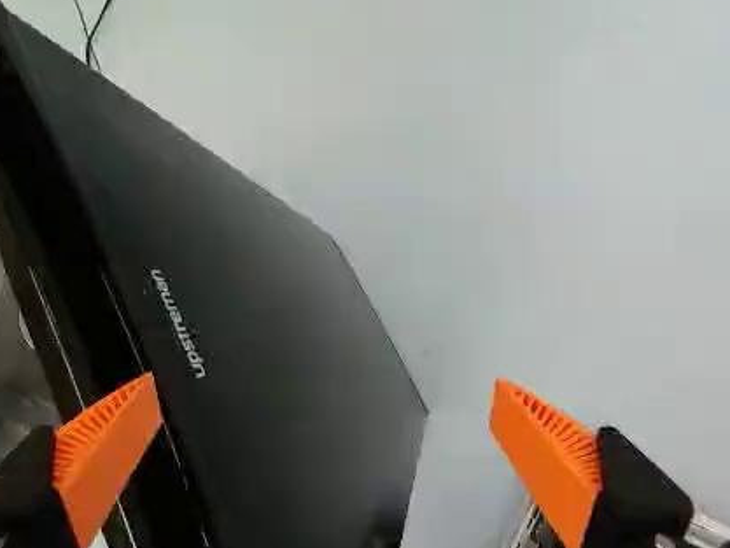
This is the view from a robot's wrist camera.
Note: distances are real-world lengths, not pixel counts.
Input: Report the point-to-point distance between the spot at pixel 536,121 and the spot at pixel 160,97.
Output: approximately 96.7 centimetres
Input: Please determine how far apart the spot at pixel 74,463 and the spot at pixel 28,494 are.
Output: approximately 1.5 centimetres
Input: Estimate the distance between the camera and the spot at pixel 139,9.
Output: approximately 118.5 centimetres
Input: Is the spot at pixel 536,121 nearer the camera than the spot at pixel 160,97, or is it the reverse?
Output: the spot at pixel 536,121
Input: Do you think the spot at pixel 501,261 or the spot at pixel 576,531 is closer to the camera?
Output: the spot at pixel 576,531
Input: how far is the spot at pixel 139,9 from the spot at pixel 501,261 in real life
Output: approximately 122.0 centimetres
